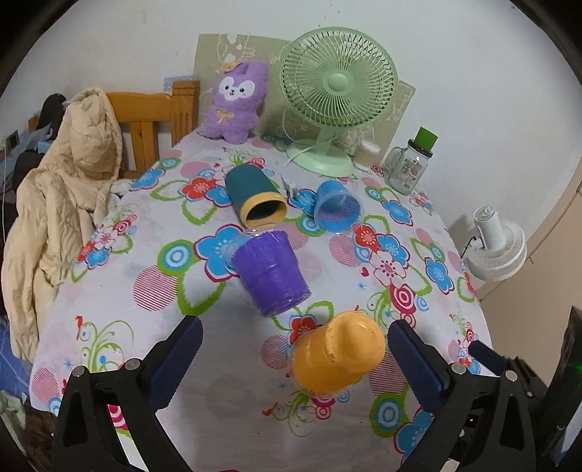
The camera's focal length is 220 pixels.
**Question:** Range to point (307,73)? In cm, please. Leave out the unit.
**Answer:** 29.6

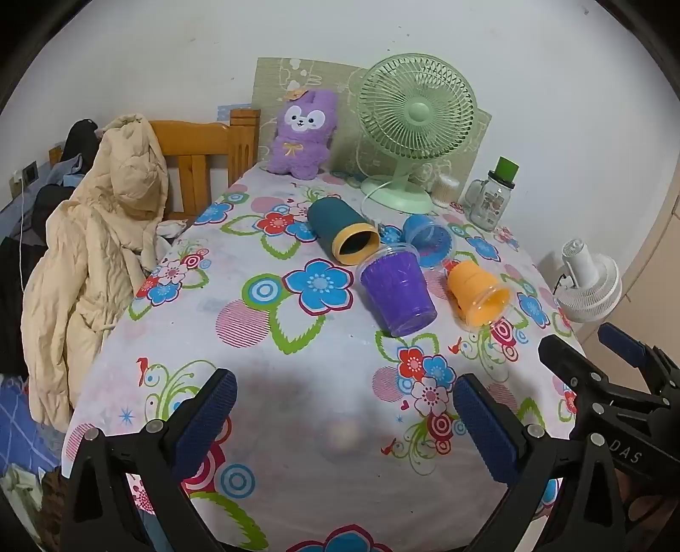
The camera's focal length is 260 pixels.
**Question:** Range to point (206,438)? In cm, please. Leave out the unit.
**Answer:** 7.7

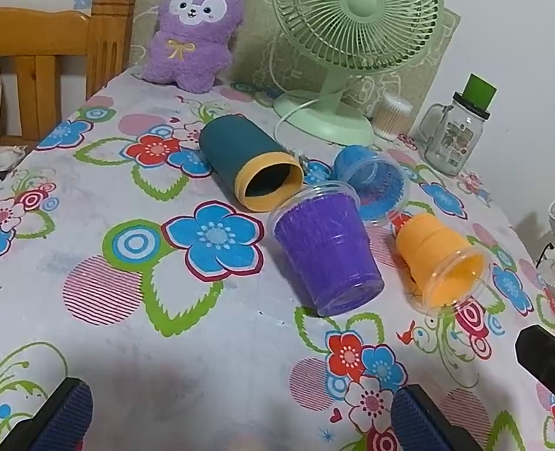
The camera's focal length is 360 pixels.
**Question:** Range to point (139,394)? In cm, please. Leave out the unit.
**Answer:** 17.7

